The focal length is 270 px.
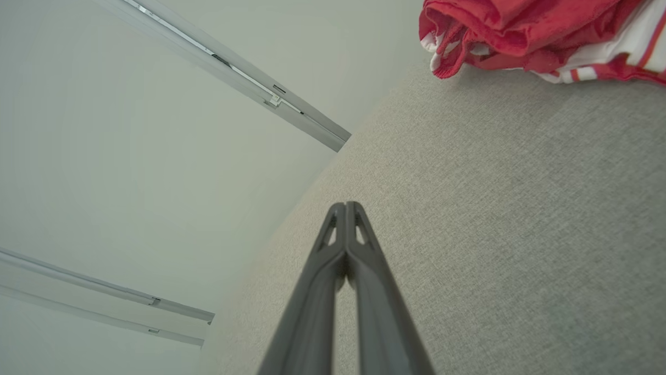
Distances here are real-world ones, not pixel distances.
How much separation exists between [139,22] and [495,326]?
834mm

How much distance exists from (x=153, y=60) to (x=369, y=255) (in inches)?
31.61

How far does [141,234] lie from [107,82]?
0.531 m

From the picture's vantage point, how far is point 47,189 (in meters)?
0.828

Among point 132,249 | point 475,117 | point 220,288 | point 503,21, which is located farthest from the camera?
point 220,288

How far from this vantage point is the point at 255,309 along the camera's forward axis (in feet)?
1.424

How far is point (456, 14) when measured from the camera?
18.1cm

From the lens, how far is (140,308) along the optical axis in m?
1.104

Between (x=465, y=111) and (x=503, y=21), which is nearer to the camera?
(x=503, y=21)

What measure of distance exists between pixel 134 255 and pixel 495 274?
3.967 ft

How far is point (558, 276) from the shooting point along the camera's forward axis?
13.9 centimetres

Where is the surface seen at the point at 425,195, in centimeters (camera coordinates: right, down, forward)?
(8.1, 0.7, 23.8)

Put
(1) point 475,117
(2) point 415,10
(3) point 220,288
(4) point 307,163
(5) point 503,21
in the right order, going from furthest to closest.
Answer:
(3) point 220,288, (4) point 307,163, (2) point 415,10, (1) point 475,117, (5) point 503,21

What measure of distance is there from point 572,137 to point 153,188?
99.9cm

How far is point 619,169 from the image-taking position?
0.135 m

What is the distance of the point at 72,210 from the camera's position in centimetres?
87.9

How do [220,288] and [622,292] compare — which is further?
[220,288]

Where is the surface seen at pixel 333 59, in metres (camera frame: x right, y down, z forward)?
(0.002, -0.326, 0.692)

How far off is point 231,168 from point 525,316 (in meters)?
0.823

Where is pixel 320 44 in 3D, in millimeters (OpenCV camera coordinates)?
(-31, -353, 671)

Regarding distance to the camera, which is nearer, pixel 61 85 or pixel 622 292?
pixel 622 292

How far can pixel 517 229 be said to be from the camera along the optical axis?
0.541 ft

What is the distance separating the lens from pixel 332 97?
748mm
